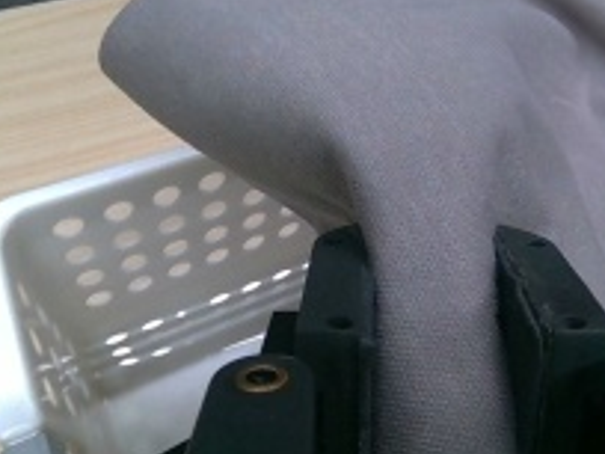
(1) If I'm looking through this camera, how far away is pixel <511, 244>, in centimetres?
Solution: Estimated at 9.4 centimeters.
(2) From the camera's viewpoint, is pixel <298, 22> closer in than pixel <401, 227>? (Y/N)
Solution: N
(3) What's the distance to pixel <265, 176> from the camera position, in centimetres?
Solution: Somewhere near 11.4 centimeters.
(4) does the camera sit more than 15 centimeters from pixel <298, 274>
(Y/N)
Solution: Y
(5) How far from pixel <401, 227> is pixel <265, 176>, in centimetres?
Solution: It's about 3.2 centimeters.
